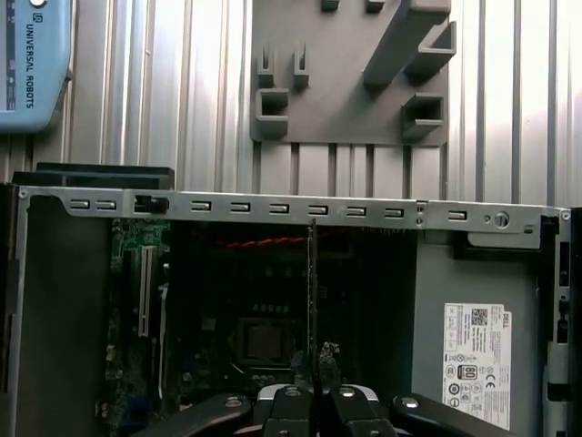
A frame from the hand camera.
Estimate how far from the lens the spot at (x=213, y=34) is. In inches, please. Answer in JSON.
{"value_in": 14.9}
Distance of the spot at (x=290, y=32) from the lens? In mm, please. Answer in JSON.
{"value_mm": 375}
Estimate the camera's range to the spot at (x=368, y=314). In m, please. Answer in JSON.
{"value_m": 0.343}
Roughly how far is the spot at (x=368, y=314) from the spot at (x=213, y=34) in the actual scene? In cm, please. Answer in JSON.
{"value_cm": 32.8}
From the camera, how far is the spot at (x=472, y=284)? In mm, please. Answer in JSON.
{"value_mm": 222}
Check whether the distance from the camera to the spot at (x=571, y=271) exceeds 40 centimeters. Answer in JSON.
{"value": false}
